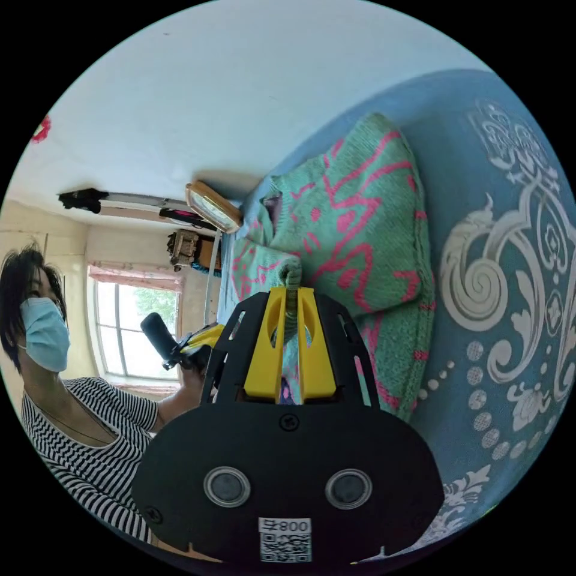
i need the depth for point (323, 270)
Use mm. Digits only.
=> 296
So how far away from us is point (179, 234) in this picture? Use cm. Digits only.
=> 262.1
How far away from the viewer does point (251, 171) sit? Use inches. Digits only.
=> 29.3
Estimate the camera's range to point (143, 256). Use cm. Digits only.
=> 299.2
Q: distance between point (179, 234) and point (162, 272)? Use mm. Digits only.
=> 1306
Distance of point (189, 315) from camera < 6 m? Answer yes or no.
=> yes
